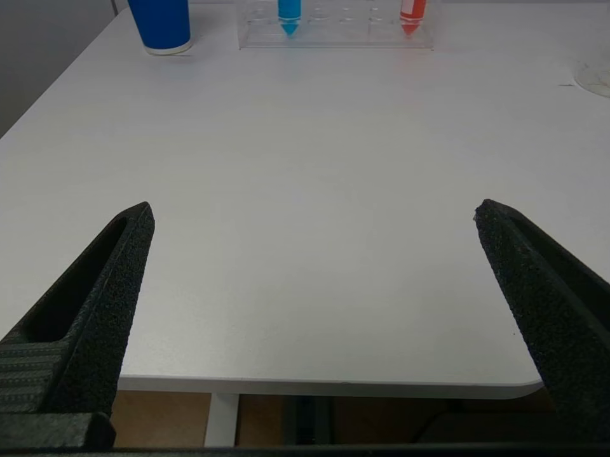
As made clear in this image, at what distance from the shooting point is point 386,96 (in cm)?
44.8

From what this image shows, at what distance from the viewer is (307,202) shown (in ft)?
1.13

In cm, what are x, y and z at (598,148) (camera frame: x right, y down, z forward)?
(27.7, -7.6, 39.5)

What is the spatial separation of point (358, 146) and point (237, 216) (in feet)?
0.46

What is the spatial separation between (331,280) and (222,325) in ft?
0.27

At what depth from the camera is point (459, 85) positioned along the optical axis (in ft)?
1.52

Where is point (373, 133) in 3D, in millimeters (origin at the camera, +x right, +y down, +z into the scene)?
(68, -94, 407)

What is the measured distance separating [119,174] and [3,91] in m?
0.68

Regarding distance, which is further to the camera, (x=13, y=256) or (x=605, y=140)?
(x=605, y=140)

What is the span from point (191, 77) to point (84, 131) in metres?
0.14

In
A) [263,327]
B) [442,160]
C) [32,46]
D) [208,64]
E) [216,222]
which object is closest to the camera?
[263,327]

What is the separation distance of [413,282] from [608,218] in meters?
0.18

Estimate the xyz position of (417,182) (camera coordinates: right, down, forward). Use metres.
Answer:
(0.098, -0.040, 0.362)

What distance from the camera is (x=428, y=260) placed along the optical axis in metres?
0.30

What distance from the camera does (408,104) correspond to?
43.9cm

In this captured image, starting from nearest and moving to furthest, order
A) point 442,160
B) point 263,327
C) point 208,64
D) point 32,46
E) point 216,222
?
point 263,327 < point 216,222 < point 442,160 < point 208,64 < point 32,46

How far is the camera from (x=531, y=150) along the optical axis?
39.3cm

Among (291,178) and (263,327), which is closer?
(263,327)

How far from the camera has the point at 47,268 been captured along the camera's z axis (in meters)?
0.29

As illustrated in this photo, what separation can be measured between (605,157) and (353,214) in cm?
25.0

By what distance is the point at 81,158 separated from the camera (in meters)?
0.38

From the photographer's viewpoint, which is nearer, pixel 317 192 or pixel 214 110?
pixel 317 192

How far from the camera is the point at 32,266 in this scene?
0.30 meters
